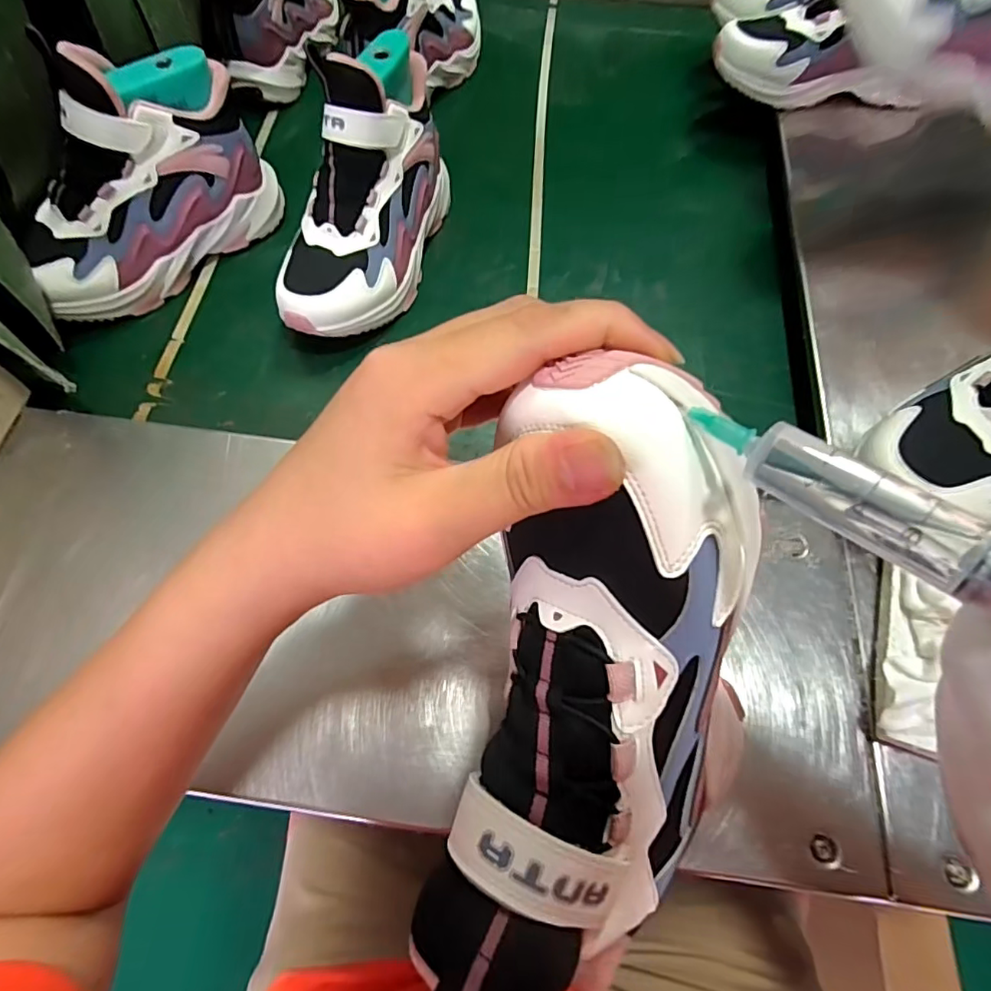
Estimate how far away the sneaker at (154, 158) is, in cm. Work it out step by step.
Opposite edges: (150, 54), (150, 312)
True size across the line of sight ≈ 21.7 cm
Size in pixels = 312 − 54 = 258 px
Focal length ≈ 550 px
Distance from the camera = focal length × true size ÷ size in pixels = 550 × 21.7 ÷ 258 = 46.3 cm
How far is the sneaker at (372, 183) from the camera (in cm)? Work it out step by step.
Opposite edges: (400, 29), (347, 338)
True size across the line of sight ≈ 26.8 cm
Size in pixels = √((400 − 347)² + (338 − 29)²) = 314 px
Distance from the camera = focal length × true size ÷ size in pixels = 550 × 26.8 ÷ 314 = 46.9 cm
